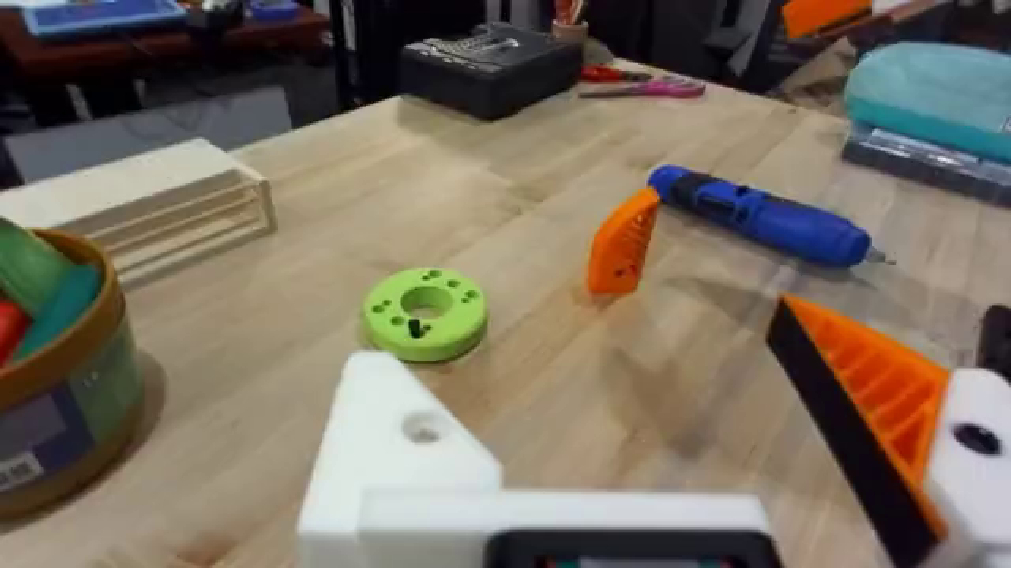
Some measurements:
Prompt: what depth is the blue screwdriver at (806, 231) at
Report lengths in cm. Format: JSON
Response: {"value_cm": 50.4}

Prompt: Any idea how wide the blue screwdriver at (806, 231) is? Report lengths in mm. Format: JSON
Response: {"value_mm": 42}

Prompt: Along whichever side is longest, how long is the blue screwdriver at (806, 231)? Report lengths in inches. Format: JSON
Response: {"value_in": 9.1}

